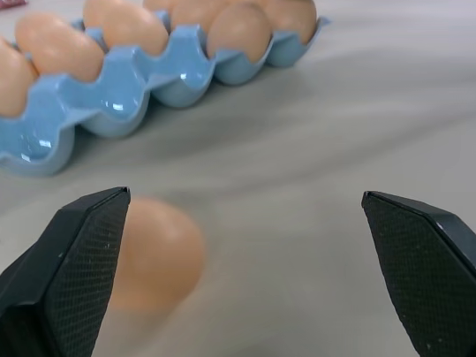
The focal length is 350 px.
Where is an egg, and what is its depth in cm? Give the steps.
Position in the image: (291, 9)
Opposite edges: (270, 1), (316, 23)
Size in the image = sqrt((316 - 270)^2 + (23 - 1)^2) = 51 px
Actual size ≈ 3.7 cm
Depth = focal length * actual size / size in the image = 350 * 3.7 / 51 = 25.4 cm
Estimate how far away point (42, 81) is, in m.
0.194
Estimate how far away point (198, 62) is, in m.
0.229
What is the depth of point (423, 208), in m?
0.080
